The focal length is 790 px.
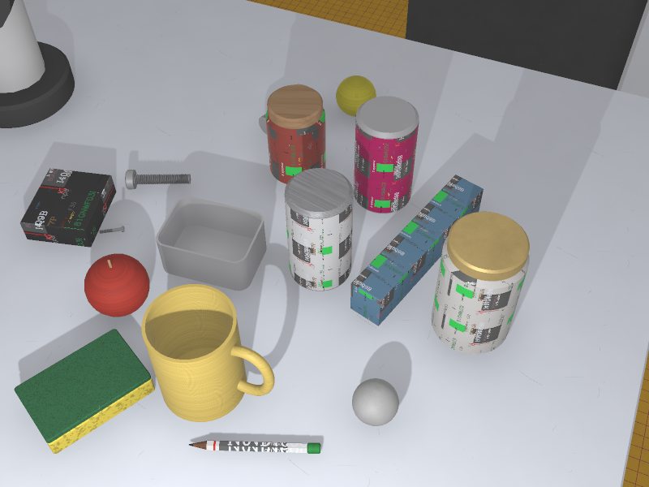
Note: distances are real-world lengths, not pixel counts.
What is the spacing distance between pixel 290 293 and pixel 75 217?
250 mm

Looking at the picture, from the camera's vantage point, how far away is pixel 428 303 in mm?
817

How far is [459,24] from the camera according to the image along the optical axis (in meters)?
2.288

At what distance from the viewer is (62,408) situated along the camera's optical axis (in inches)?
28.03

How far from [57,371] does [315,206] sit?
11.22 inches

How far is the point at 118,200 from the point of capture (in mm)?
915

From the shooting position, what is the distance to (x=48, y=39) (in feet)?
3.655

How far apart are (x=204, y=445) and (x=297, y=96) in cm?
38.7

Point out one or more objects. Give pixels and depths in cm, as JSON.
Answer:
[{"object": "jar", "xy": [295, 131], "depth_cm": 85.9}, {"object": "pencil", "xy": [259, 446], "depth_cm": 70.8}]

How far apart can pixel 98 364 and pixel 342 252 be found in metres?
0.257

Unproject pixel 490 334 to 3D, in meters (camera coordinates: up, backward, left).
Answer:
(-0.085, -0.746, -0.156)

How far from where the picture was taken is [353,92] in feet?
3.169

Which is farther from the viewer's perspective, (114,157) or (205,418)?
(114,157)

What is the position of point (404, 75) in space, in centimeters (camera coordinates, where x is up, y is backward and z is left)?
(22.5, -105.7, -10.7)

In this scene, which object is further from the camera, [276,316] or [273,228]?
[273,228]

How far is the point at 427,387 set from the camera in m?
0.755

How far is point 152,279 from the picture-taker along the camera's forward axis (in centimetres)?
84.0

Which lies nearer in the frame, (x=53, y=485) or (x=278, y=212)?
(x=53, y=485)
